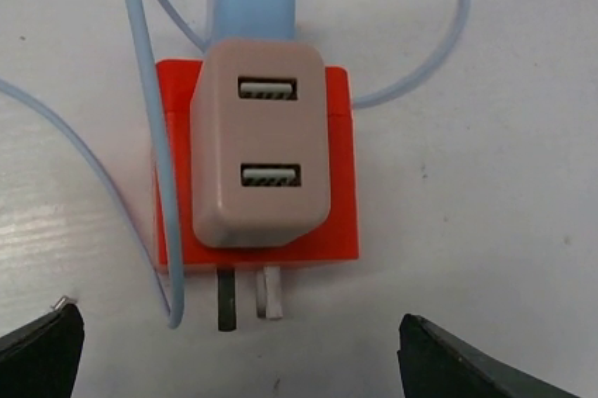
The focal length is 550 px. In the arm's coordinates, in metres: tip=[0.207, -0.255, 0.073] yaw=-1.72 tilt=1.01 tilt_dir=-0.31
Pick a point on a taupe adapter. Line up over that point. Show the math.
Taupe adapter: at (261, 191)
Going straight down, the gripper lands at: (206, 322)
Offset right in the image ≈ -0.005 m (as if seen from straight overhead; perspective puts the point's pixel right of the landing spot)
Offset up in the image ≈ 0.027 m
Image right, in the arm's axes = (cos(yaw), sin(yaw)) = (cos(-1.72), sin(-1.72)) = (-0.149, -0.989)
Image up, in the arm's axes = (-sin(yaw), cos(yaw)) = (0.989, -0.149)
Move = offset right × image right + offset up × image up = -0.005 × (-0.149, -0.989) + 0.027 × (0.989, -0.149) = (0.027, 0.001) m
Goal = tip + move = (0.207, -0.255) + (0.027, 0.001) = (0.234, -0.254) m
Length of the move = √(0.027² + 0.001²) = 0.027 m
Lined up to begin with (within 0.02 m)? 0.027 ≥ 0.02, so no
